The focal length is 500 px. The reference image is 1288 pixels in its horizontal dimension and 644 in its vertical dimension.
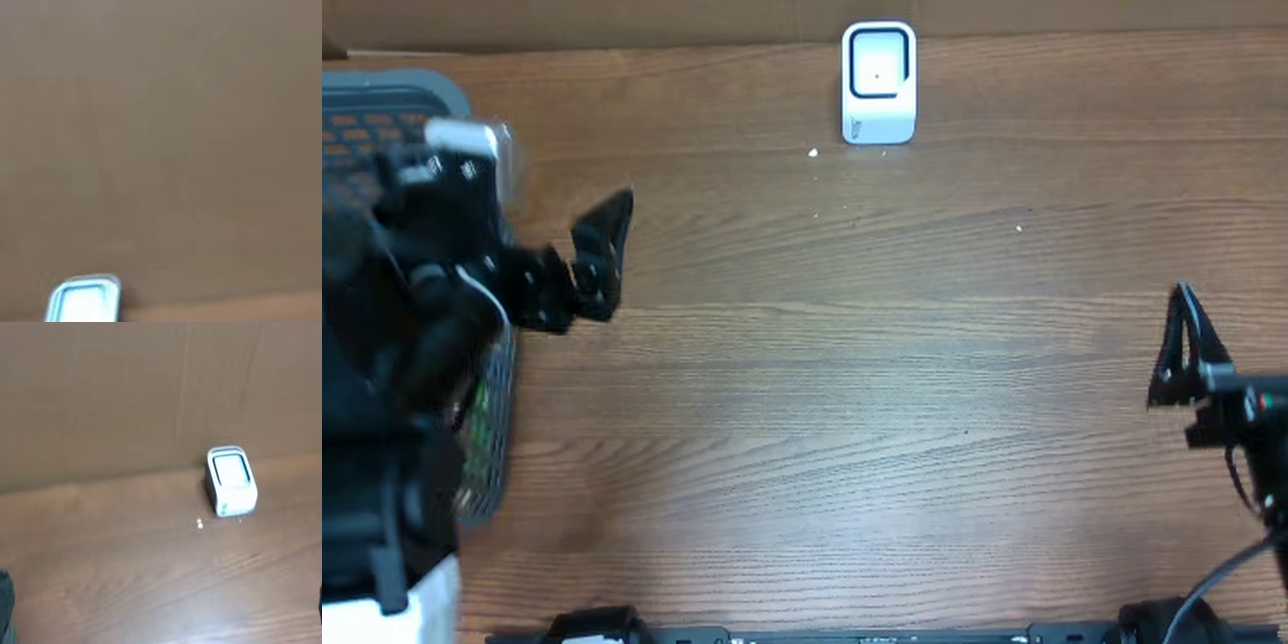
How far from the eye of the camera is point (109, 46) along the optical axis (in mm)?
619

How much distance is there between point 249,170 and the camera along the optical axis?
657 mm

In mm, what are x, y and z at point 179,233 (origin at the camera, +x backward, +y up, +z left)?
(-704, -104, -28)

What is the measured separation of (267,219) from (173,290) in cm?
18.2

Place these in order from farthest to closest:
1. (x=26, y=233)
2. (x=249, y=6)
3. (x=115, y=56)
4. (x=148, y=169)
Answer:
(x=26, y=233) > (x=148, y=169) > (x=115, y=56) > (x=249, y=6)

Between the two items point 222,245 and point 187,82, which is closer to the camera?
point 187,82

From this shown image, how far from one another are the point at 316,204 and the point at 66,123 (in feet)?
1.149

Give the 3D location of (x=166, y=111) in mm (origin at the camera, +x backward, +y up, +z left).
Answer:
(-640, 62, -8)

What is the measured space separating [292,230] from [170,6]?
1.100 feet

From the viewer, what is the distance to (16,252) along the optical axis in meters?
0.746

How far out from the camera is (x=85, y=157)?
67.7cm

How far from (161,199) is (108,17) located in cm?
24.6

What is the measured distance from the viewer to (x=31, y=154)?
0.684 m

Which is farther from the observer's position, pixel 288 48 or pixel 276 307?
pixel 276 307

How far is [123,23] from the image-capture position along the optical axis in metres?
0.607

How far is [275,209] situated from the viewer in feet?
2.206

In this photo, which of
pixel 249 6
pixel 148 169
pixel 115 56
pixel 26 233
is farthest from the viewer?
pixel 26 233

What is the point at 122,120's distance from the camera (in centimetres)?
65.2

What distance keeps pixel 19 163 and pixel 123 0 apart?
260 mm

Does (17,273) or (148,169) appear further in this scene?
(17,273)

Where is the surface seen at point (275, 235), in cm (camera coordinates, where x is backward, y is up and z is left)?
(-68.7, -10.5, -16.1)

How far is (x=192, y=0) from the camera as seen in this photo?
588mm

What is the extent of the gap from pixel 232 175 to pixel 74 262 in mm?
273
